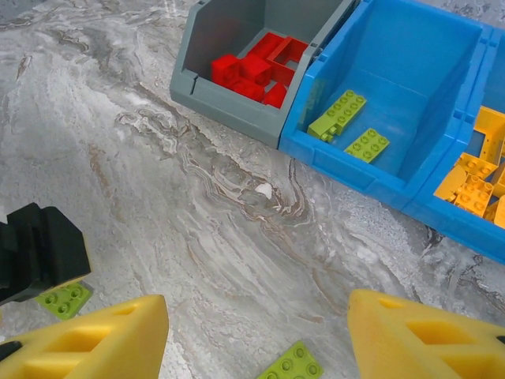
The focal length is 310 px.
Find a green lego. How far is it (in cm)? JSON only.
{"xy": [371, 144], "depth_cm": 37.9}
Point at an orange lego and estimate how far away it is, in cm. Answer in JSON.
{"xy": [474, 197], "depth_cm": 34.7}
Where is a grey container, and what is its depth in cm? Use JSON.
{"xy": [222, 27], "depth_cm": 40.7}
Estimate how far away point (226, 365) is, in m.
0.274
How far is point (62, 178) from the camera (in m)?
0.361
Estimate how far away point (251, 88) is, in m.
0.412
